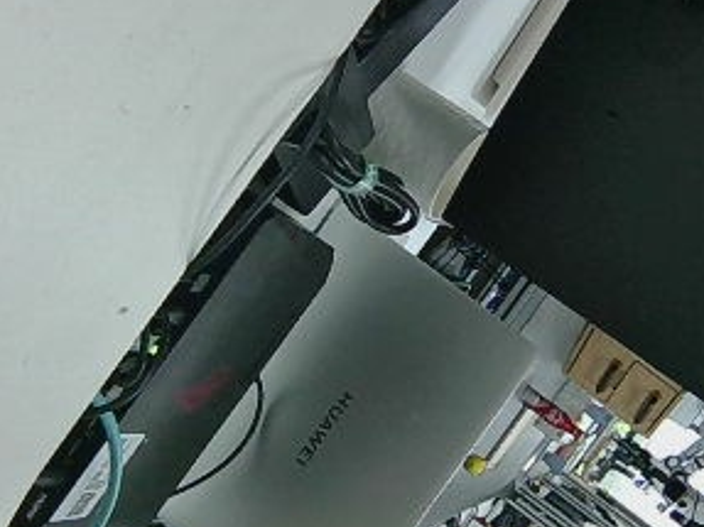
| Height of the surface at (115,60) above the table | 0 millimetres |
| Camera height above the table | 243 millimetres |
